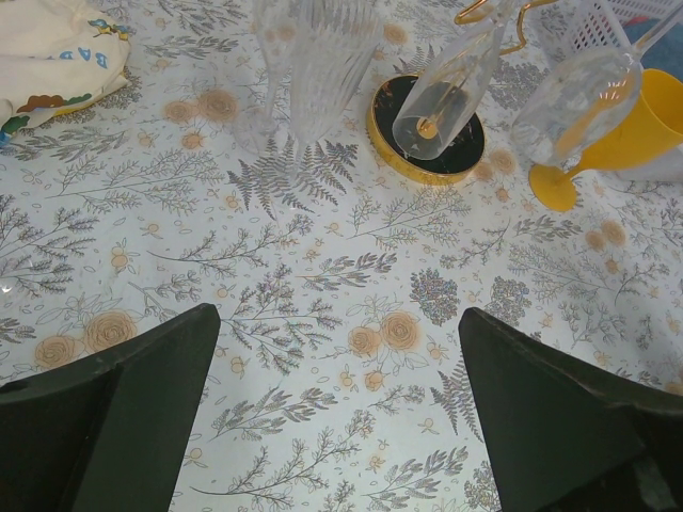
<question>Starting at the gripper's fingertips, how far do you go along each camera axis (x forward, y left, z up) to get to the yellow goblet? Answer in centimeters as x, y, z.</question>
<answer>25.4, -30.6, 14.7</answer>
